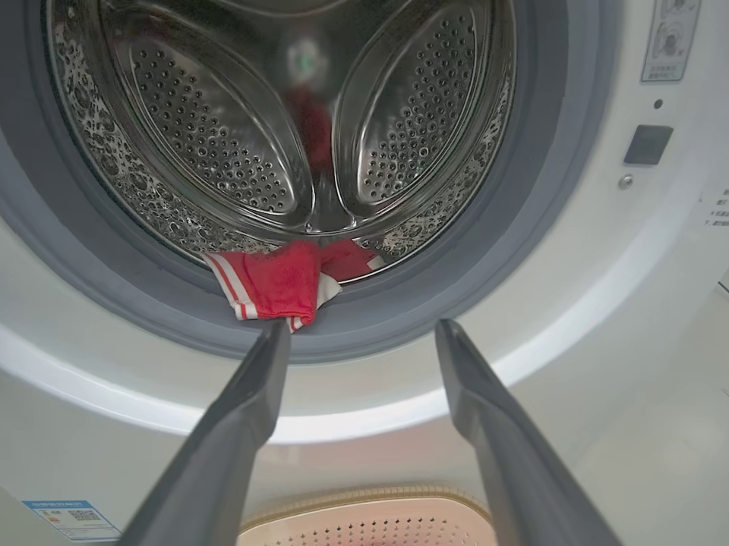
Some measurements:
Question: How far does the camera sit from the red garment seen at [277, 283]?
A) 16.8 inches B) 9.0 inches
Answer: B

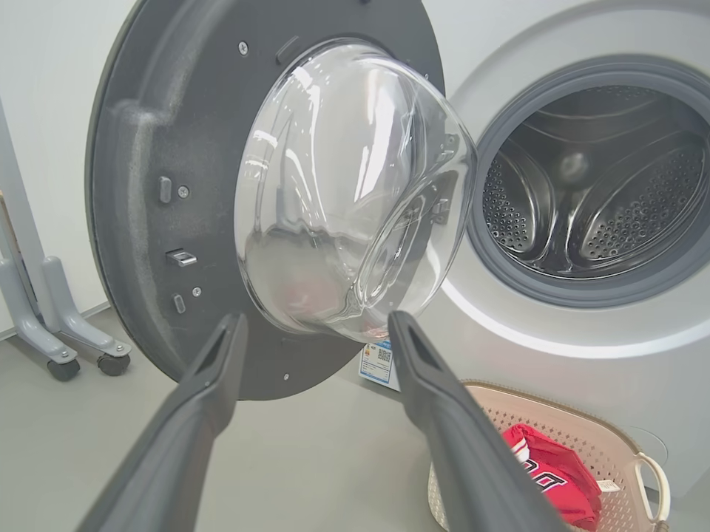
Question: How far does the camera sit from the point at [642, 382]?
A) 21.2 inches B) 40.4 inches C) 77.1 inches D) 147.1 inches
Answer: A

